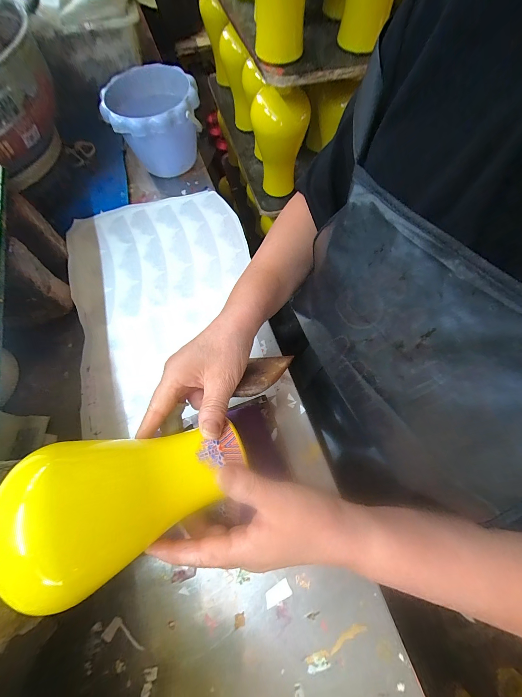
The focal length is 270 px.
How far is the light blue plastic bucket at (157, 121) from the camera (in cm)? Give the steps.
Opposite edges: (159, 63), (159, 178)
Actual size ≈ 21.1 cm
Size in pixels = 178 - 63 = 115 px
Distance from the camera = focal length × actual size / size in pixels = 270 × 21.1 / 115 = 49.5 cm
